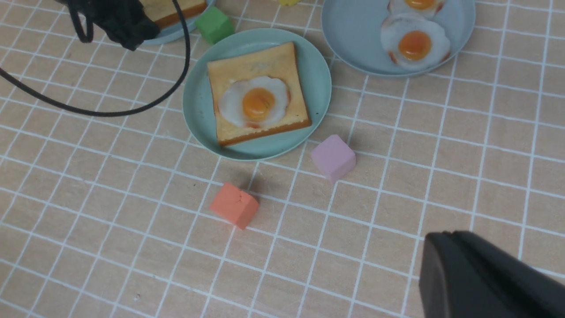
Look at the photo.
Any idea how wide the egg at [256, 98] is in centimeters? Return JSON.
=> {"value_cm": 8.7}
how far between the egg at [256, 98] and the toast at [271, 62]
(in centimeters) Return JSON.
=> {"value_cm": 6.0}
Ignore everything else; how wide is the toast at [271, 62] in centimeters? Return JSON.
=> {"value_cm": 11.0}
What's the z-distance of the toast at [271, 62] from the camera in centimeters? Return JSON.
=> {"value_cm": 50.3}
